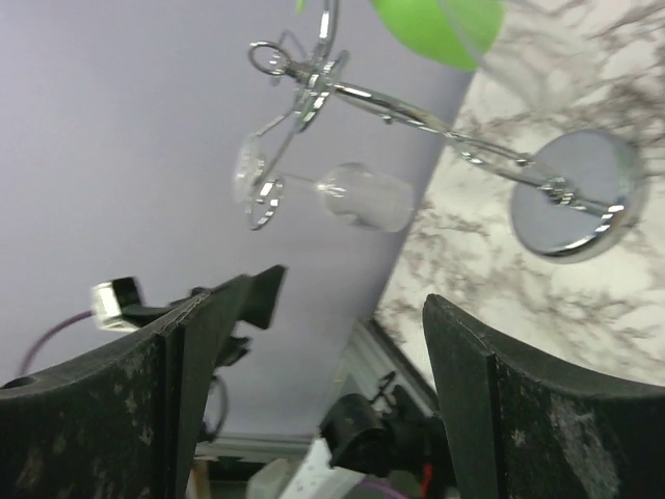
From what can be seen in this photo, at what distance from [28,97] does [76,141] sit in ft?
0.24

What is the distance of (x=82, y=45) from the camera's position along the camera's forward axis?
21.18 inches

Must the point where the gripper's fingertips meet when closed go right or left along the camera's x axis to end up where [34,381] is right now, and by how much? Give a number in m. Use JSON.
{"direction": "left", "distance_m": 0.050}

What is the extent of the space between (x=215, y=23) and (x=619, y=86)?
0.52 m

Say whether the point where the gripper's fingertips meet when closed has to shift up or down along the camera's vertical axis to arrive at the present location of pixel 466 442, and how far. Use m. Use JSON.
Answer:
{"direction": "down", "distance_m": 0.028}

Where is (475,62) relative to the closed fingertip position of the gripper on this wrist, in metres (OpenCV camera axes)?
(0.130, -0.188, 0.210)

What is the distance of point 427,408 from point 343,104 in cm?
48.5

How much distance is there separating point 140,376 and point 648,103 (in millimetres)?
497

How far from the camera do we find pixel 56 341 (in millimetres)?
649

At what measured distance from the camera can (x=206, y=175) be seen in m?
0.64

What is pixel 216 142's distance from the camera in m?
0.62

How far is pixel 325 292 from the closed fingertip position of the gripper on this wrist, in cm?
62.1

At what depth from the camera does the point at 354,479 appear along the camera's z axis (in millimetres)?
509

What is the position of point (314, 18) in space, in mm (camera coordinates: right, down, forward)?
(-32, -354, 611)

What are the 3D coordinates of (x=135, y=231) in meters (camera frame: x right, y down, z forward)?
(-0.312, -0.033, 0.632)

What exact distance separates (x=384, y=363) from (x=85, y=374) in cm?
65.4

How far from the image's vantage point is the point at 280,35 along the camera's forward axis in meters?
0.60

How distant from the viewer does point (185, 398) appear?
0.11 meters

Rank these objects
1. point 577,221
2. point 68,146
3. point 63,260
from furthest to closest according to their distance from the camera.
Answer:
point 63,260, point 68,146, point 577,221

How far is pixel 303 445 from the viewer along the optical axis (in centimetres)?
84.7

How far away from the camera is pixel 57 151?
56.8cm

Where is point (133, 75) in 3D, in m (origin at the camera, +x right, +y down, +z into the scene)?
(-0.284, -0.248, 0.565)

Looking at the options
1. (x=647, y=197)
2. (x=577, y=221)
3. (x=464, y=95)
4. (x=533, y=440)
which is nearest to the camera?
(x=533, y=440)

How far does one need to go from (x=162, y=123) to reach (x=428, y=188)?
43.7 cm

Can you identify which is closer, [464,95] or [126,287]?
[126,287]

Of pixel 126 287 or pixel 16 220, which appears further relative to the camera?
pixel 16 220

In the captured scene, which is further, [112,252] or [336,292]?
[336,292]
